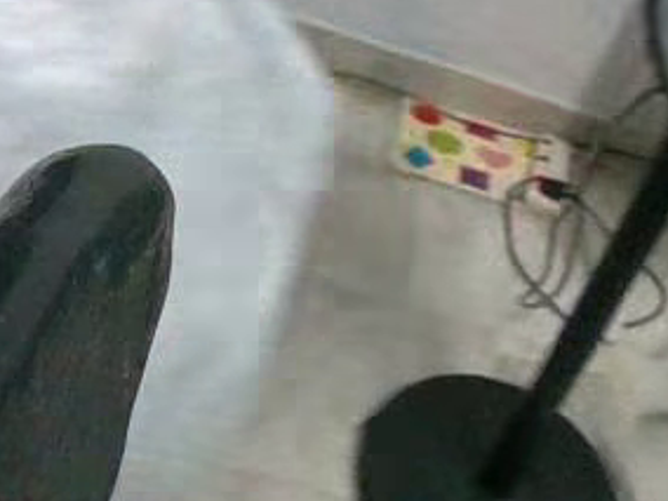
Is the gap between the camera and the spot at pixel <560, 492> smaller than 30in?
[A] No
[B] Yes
[A]
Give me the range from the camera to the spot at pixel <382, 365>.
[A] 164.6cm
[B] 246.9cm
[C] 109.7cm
[C]
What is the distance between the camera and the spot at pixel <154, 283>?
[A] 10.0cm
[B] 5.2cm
[A]
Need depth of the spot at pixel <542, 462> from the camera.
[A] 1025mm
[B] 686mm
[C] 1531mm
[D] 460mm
[A]
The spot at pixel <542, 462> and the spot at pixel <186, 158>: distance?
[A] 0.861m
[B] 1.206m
[A]
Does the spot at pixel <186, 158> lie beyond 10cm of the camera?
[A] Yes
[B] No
[A]
